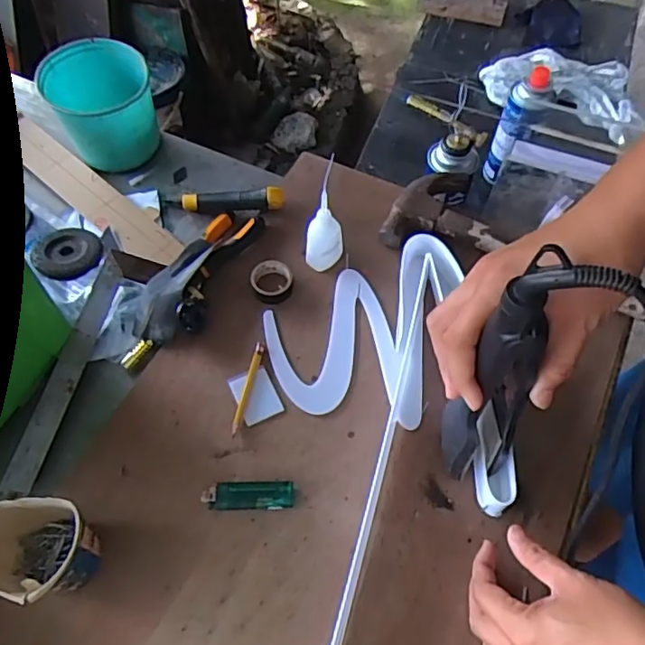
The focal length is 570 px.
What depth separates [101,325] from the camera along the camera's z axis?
594mm

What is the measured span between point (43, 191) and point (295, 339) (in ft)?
1.252

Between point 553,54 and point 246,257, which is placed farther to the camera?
point 553,54

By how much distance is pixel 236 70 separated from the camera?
159.1 cm

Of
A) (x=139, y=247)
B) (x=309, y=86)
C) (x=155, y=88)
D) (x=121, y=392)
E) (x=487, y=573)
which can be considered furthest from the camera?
(x=309, y=86)

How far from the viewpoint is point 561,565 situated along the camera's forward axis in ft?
1.364

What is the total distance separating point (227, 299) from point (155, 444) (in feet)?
0.551

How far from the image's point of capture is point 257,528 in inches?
19.83

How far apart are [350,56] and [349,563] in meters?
1.685

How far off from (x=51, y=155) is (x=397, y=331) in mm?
494

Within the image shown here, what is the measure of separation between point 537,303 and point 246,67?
1.542m

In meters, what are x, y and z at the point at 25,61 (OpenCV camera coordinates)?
(-0.767, -0.674, 1.480)

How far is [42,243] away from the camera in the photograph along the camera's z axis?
2.155 ft

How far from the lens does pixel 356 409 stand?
0.556 metres

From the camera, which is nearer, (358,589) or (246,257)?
(358,589)

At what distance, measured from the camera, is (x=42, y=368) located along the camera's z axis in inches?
22.63

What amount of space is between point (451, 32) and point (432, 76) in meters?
0.095

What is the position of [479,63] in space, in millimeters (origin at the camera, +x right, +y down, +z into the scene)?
(296, -489, 1081)

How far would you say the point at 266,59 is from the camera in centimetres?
177.7

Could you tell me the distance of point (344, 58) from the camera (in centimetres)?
179.6

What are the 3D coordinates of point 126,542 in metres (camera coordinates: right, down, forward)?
(-0.170, 0.191, 0.497)

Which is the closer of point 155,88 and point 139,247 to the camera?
point 139,247

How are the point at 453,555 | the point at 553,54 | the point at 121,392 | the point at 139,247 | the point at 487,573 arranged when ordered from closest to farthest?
the point at 487,573
the point at 453,555
the point at 121,392
the point at 139,247
the point at 553,54
